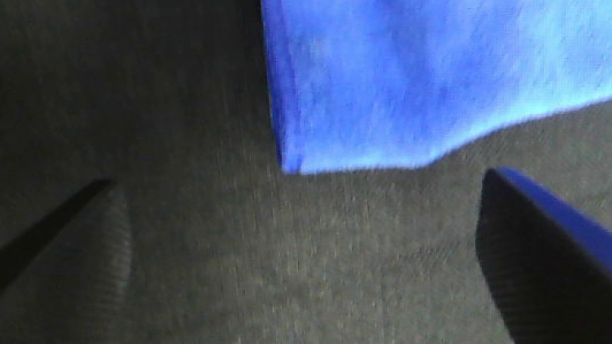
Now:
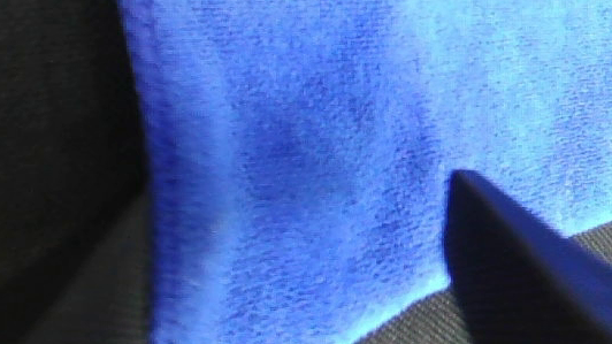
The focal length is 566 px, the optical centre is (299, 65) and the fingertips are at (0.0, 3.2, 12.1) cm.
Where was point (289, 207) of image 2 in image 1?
[392, 43]
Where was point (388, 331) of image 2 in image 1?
[476, 145]
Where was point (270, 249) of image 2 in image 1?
[379, 73]
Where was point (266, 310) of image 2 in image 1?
[376, 118]
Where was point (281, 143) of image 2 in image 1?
out of view
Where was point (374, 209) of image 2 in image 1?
[462, 46]
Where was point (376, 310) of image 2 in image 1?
[465, 124]
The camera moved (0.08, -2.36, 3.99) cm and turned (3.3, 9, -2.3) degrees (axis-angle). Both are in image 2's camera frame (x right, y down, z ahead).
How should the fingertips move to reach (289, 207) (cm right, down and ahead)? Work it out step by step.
Match in image 1: (392, 43)
Lens distortion: small
Corrected for the turn = (392, 43) rotated by (-3.3, -9, 2.3) degrees = (302, 78)
Disparity in y = 78 - 207 = -129 px
Pixels from centre = 78 - 65 = 13 px
Depth = (focal length * move down - pixels from centre * move ahead) / disparity = (566 * (-2.36) - 13 * 3.99) / (-129) = (-1335.76 - 51.87) / (-129) = -1387.63 / (-129) = 10.8 cm
Right of the camera = (x - centre x) * depth / focal length = (289 - 299) * 10.8 / 566 = -0.2 cm
Down from the camera = (y - centre y) * depth / focal length = (207 - 65) * 10.8 / 566 = 2.7 cm
From the fingertips = (right, down, depth) - fingertips = (-0.2, 2.7, 10.8) - (0.0, 3.2, 12.1) = (-0.2, -0.5, -1.3) cm
Between the fingers? yes
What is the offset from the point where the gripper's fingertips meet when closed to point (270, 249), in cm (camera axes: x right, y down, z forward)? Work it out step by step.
Match in image 1: (379, 73)
Lens distortion: small
Corrected for the turn = (379, 73) rotated by (-3.3, -9, 2.3) degrees = (289, 107)
Disparity in y = 107 - 249 = -142 px
Pixels from centre = 107 - 65 = 42 px
Depth = (focal length * move down - pixels from centre * move ahead) / disparity = (566 * (-2.36) - 42 * 3.99) / (-142) = (-1335.76 - 167.58) / (-142) = -1503.34 / (-142) = 10.6 cm
Right of the camera = (x - centre x) * depth / focal length = (270 - 299) * 10.6 / 566 = -0.5 cm
Down from the camera = (y - centre y) * depth / focal length = (249 - 65) * 10.6 / 566 = 3.4 cm
From the fingertips = (right, down, depth) - fingertips = (-0.5, 3.4, 10.6) - (0.0, 3.2, 12.1) = (-0.5, 0.2, -1.5) cm
Between the fingers? yes
